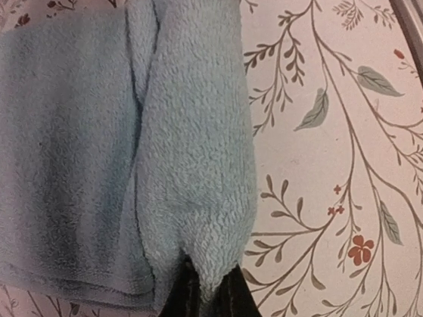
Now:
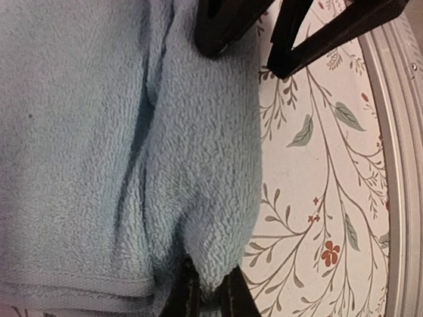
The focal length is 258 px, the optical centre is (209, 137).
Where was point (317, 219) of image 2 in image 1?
[340, 210]
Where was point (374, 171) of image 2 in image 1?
[419, 144]
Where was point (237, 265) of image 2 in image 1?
on the gripper
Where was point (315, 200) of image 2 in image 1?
[337, 188]
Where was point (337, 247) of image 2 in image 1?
[369, 242]
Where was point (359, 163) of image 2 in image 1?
[396, 136]
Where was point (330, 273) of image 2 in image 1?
[361, 273]
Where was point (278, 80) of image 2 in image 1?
[279, 56]
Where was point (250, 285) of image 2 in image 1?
[256, 286]
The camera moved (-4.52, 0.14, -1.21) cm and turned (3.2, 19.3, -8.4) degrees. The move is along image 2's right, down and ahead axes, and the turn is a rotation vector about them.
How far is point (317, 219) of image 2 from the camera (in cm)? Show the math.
Match in image 1: (340, 210)
Lens distortion: too large to triangulate
Estimated depth ≈ 13.8 cm
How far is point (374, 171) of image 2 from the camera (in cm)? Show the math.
Match in image 1: (419, 144)
Lens distortion: too large to triangulate
Estimated depth ≈ 16.2 cm
